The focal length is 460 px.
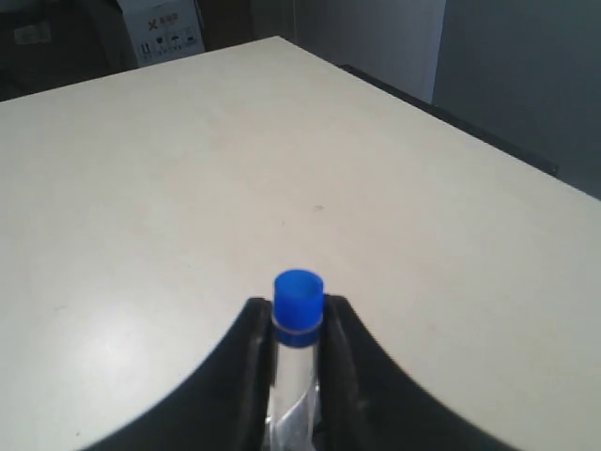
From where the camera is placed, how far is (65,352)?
288mm

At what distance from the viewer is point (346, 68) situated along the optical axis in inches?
44.88

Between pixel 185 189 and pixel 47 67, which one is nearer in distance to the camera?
pixel 185 189

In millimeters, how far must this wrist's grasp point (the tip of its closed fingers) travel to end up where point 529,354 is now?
214

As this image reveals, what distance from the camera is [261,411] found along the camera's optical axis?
8.6 cm

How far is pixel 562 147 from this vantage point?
730 millimetres

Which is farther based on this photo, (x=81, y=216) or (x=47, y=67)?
(x=47, y=67)

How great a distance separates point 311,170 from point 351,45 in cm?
81.9

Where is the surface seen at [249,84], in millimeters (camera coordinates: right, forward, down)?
(-65, 602, -159)

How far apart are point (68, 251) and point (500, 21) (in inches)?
28.30

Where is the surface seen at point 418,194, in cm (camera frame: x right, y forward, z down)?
(10.4, 40.3, -1.1)

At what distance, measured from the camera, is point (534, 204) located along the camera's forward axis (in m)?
0.386

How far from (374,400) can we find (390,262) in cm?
27.3

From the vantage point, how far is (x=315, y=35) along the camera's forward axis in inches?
51.35

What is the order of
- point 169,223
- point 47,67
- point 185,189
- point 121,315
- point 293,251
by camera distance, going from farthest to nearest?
point 47,67
point 185,189
point 169,223
point 293,251
point 121,315

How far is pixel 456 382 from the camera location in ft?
0.862

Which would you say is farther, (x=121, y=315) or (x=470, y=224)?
(x=470, y=224)

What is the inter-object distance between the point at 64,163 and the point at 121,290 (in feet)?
0.657

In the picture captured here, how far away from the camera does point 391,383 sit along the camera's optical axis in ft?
0.255

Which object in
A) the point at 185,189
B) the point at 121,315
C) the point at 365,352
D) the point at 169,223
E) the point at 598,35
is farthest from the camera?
the point at 598,35

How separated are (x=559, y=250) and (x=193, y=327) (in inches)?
10.48

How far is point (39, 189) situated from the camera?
0.428m

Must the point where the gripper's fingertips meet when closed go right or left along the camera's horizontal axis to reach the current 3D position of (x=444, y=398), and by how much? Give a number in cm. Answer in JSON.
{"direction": "right", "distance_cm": 8.0}

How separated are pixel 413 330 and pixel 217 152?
270mm

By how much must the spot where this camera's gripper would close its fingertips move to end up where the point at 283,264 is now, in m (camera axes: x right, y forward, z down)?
(-0.011, 0.221, 0.011)

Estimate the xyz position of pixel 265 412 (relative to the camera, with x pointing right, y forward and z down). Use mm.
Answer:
(-7, 98, 43)

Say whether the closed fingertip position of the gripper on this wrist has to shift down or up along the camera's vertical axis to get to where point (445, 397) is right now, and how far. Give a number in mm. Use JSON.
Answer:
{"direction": "down", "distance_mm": 73}
